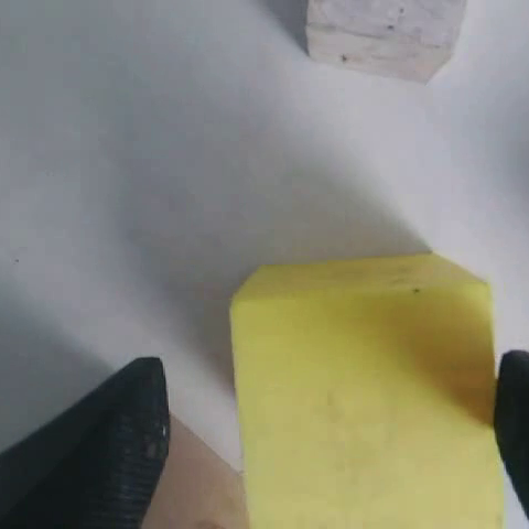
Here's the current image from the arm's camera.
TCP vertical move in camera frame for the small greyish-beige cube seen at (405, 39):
up
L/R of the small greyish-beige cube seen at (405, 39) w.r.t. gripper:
right
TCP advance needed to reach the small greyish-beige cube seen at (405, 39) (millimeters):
42
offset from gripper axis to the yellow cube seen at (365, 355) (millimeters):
7 right, 8 up
